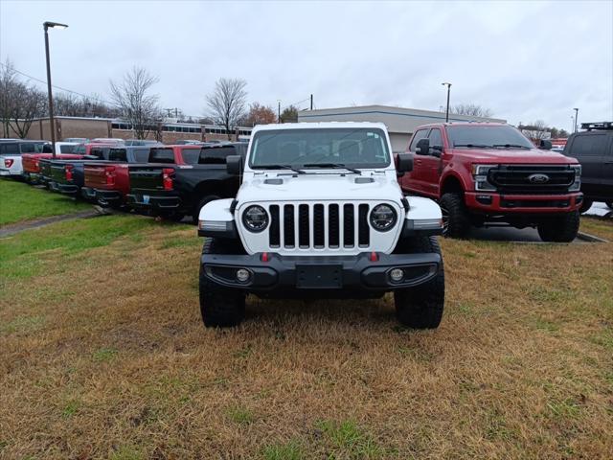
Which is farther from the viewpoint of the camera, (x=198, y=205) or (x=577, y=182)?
(x=198, y=205)

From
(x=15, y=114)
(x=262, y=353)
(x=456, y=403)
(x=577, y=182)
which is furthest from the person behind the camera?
(x=15, y=114)

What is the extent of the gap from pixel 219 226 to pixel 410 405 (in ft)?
6.21

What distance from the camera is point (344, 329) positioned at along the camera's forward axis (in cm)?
432

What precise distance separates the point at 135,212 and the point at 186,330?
8.62m

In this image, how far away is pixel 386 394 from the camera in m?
3.30

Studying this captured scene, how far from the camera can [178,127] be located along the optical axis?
217 feet

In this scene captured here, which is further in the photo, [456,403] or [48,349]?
[48,349]

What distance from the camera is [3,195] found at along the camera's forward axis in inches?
655

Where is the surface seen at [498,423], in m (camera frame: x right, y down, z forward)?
(1.15, 1.15, 3.01)

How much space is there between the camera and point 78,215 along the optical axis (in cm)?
1323

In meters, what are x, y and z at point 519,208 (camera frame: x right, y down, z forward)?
(3.09, -0.31, 7.31)

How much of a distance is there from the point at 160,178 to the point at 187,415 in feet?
23.1

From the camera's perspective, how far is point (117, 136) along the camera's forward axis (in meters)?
58.9

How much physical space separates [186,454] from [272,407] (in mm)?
617

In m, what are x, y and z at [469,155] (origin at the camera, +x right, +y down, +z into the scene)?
(2.50, -1.14, 7.71)

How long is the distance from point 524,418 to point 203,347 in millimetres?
2349

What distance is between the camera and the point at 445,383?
3426 mm

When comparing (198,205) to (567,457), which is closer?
(567,457)

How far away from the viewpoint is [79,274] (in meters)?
6.65

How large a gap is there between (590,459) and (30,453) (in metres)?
3.03

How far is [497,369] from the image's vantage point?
3621 mm

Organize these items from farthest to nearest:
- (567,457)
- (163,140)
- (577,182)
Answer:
(163,140) → (577,182) → (567,457)
